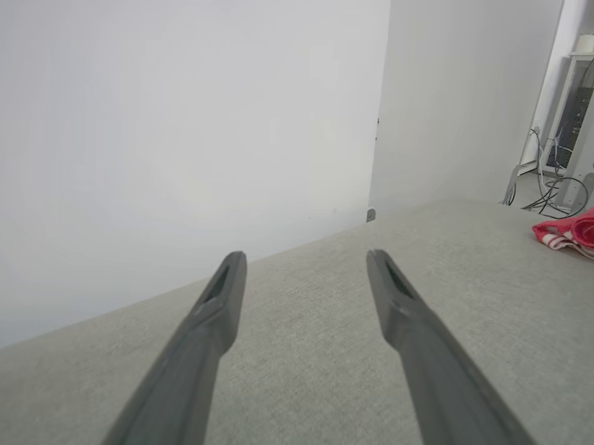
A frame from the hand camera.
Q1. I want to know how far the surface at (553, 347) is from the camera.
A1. Approximately 8.0in

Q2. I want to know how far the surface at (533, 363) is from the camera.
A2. Approximately 7.6in

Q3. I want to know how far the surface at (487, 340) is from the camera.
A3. Approximately 8.3in

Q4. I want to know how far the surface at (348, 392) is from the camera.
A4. Approximately 7.2in

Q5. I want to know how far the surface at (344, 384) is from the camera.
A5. Approximately 7.4in

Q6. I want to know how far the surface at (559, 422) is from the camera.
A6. Approximately 6.3in

